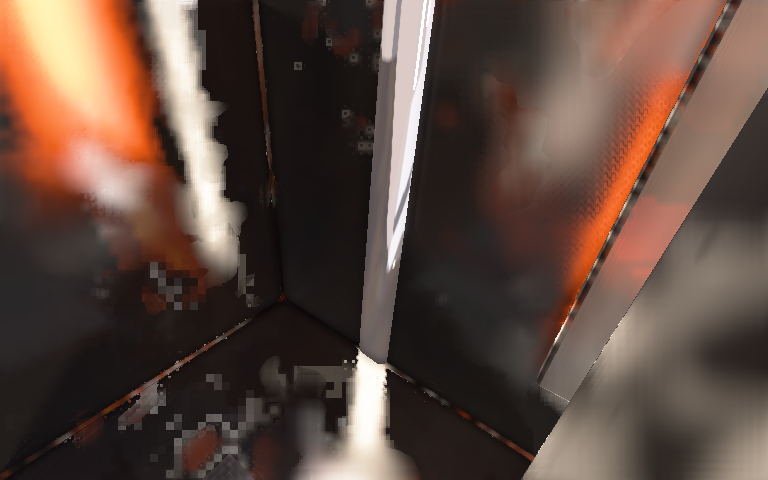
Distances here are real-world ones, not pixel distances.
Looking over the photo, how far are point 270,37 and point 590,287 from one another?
164 millimetres

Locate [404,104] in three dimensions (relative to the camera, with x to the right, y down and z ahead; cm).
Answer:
(0.7, -5.0, 11.6)

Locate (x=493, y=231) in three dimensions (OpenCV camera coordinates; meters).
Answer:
(0.041, -0.003, 0.118)

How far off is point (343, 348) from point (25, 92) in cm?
17.1

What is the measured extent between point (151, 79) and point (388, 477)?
188mm

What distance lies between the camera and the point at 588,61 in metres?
0.085

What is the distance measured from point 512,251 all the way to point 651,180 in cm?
4.6

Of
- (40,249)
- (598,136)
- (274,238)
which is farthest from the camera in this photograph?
(274,238)

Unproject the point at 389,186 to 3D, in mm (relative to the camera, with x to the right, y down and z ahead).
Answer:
(2, -23, 134)

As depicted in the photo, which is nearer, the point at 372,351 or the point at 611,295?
the point at 611,295

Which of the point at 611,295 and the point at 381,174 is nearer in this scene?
the point at 611,295

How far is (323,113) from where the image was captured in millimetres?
144

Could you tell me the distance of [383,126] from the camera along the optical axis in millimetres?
125

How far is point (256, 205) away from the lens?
0.594 ft

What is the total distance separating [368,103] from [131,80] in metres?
0.087

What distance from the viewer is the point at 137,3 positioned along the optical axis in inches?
4.34

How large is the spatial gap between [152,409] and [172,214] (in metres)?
0.095

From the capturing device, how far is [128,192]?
0.128 meters

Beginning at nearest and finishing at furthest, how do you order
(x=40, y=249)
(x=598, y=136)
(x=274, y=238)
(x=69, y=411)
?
(x=598, y=136) < (x=40, y=249) < (x=69, y=411) < (x=274, y=238)

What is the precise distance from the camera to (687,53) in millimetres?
74

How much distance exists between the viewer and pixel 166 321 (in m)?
0.161

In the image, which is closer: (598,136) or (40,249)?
(598,136)

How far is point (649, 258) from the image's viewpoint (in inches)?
3.46
